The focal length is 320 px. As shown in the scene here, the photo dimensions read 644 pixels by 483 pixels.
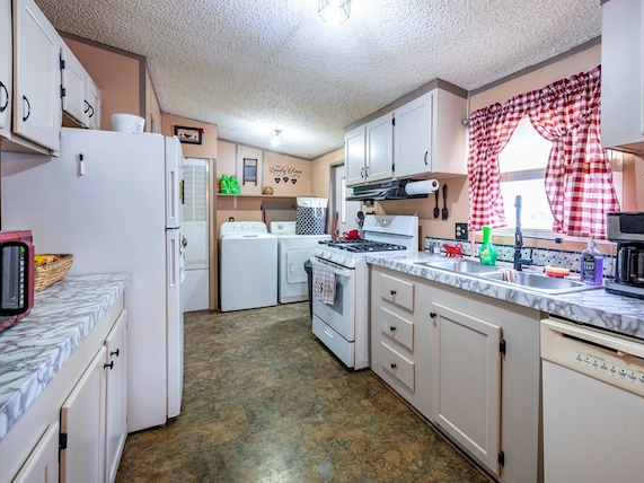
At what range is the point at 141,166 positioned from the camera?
1736 millimetres

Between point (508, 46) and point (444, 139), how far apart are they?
65 centimetres

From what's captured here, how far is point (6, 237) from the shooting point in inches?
39.7

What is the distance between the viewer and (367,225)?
329 cm

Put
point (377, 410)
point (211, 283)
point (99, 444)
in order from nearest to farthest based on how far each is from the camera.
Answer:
point (99, 444) → point (377, 410) → point (211, 283)

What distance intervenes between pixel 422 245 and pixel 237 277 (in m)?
2.35

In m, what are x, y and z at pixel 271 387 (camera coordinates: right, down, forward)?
(-0.36, 1.04, 2.27)

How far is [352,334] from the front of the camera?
2.43 metres

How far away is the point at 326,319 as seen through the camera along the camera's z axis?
281 cm

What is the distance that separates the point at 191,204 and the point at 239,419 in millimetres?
2775

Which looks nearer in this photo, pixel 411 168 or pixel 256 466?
pixel 256 466

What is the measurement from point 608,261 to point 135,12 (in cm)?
292

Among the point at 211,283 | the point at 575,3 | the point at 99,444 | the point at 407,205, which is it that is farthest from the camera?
the point at 211,283

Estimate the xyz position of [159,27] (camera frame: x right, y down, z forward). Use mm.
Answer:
(-1023, -1352, 2047)

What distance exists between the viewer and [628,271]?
3.77 ft

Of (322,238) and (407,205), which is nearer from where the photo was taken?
(407,205)

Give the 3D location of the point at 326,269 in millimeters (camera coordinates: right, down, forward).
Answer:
(43, 234, 2697)

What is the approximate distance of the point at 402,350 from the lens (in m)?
2.07

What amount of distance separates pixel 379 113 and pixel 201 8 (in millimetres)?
1673

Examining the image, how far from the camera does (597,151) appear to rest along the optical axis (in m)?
1.59

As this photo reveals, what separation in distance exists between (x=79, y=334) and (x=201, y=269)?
127 inches

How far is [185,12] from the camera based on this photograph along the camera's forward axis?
73.5 inches

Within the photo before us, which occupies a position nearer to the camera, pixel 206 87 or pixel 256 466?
pixel 256 466
